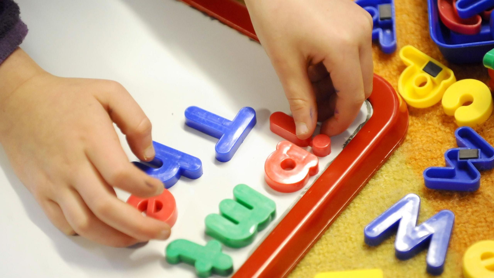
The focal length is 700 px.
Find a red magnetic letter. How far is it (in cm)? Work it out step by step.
Location: (289, 167)
Edge pixels: (264, 178), (316, 156)
Apparent size = sqrt((316 - 264)**2 + (178 - 156)**2) = 56 px
Real size ~ 2.8 cm
Distance = focal length * real size / apparent size = 700 * 2.8 / 56 = 35.0 cm
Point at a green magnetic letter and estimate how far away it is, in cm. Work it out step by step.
Location: (240, 217)
Edge pixels: (212, 236), (268, 198)
Apparent size = sqrt((268 - 212)**2 + (236 - 198)**2) = 68 px
Real size ~ 3.2 cm
Distance = focal length * real size / apparent size = 700 * 3.2 / 68 = 32.9 cm
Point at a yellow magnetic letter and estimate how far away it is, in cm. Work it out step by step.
Location: (353, 274)
Edge pixels: (314, 277), (382, 273)
Apparent size = sqrt((382 - 314)**2 + (277 - 273)**2) = 68 px
Real size ~ 3.1 cm
Distance = focal length * real size / apparent size = 700 * 3.1 / 68 = 31.9 cm
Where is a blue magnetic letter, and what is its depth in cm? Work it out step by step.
Location: (412, 232)
Edge pixels: (374, 219), (448, 243)
Apparent size = sqrt((448 - 374)**2 + (243 - 219)**2) = 78 px
Real size ~ 3.6 cm
Distance = focal length * real size / apparent size = 700 * 3.6 / 78 = 32.3 cm
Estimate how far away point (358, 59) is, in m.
0.34
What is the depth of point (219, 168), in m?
0.36
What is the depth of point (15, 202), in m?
0.36
